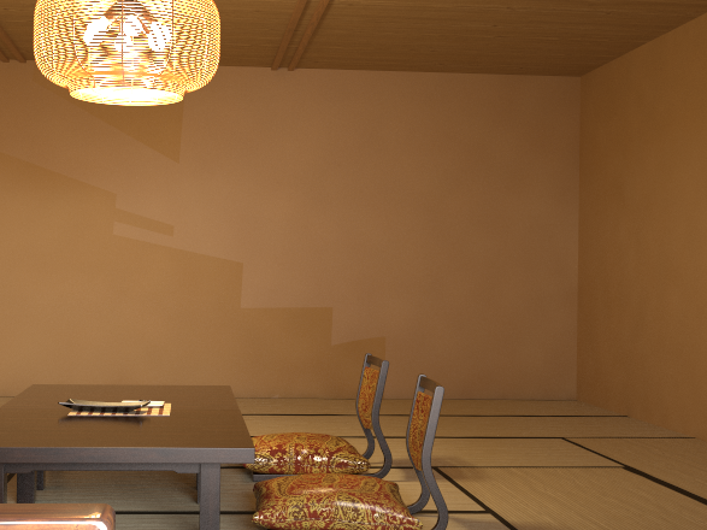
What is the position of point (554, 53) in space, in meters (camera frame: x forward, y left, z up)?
(7.58, -1.39, 1.47)

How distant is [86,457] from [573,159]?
584 centimetres

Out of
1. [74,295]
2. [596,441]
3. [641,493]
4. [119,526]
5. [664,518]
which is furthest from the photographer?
[74,295]

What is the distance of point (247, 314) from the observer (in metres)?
8.01

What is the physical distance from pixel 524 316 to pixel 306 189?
6.38 feet

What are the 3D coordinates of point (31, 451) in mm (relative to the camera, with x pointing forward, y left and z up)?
(3341, 1026, -595)

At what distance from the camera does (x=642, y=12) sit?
644cm

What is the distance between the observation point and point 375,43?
7.26 m

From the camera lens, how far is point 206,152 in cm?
798

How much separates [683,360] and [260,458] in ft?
10.2

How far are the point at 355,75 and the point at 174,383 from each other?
2.71 m

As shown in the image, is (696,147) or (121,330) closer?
(696,147)

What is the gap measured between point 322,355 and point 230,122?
1898 mm

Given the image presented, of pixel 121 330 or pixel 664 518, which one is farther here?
pixel 121 330

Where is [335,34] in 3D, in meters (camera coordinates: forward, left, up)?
(6.97, 0.12, 1.50)

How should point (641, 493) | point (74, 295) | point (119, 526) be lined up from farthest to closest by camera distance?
point (74, 295), point (641, 493), point (119, 526)

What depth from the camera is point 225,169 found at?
800cm

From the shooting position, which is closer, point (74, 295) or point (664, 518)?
point (664, 518)

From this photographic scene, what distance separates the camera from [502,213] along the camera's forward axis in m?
8.33

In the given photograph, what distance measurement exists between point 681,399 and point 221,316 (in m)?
3.29

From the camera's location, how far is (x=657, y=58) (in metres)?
7.09

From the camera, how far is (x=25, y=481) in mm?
4125

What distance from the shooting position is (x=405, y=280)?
8.21 m
